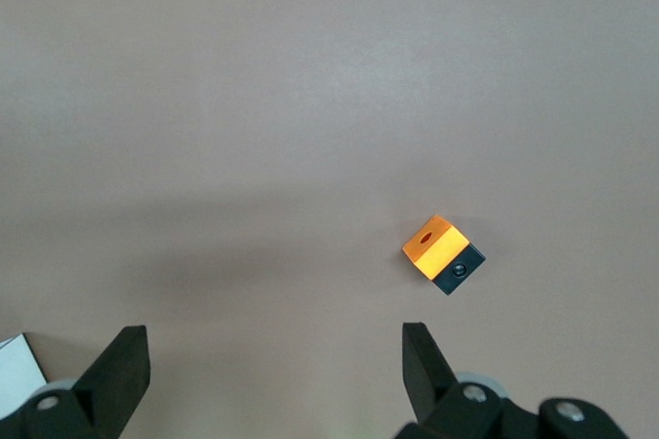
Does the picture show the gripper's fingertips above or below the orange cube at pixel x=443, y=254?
Below.
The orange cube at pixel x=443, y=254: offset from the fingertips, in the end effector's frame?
195 millimetres to the right / 91 millimetres down / 385 millimetres forward.
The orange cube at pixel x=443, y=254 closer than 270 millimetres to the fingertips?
No.
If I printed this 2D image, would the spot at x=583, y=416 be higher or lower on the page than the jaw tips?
Lower.
